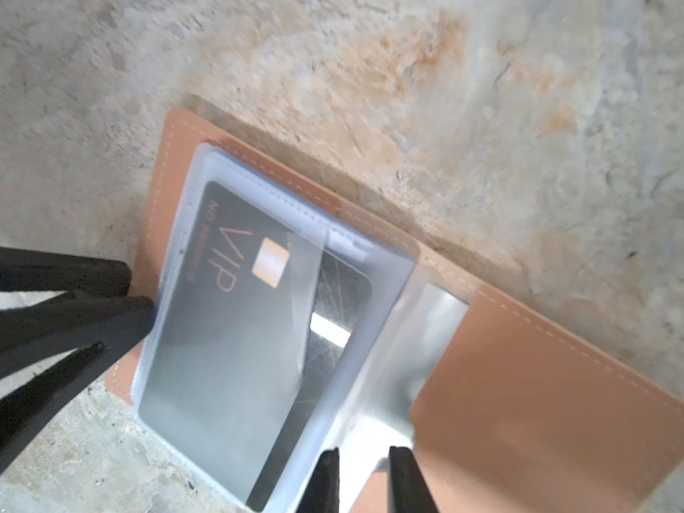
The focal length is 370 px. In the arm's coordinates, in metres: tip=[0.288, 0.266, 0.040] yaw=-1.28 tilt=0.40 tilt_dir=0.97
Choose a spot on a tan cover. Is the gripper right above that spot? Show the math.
Tan cover: pixel (552, 438)
Where the gripper would land: (387, 413)
Offset right in the image: about 0.048 m
Offset up in the image: about 0.000 m
Image right, in the arm's axes = (cos(yaw), sin(yaw)) = (cos(-1.28), sin(-1.28)) = (0.287, -0.958)
Image up, in the arm's axes = (-sin(yaw), cos(yaw)) = (0.958, 0.287)
Move = offset right * image right + offset up * image up = 0.048 * (0.287, -0.958) + 0.000 * (0.958, 0.287) = (0.014, -0.046) m
Goal = tip + move = (0.288, 0.266) + (0.014, -0.046) = (0.302, 0.220) m
Length of the move = sqrt(0.014^2 + (-0.046)^2) = 0.048 m
Lined up (within 0.02 m)? 0.048 >= 0.02, so no
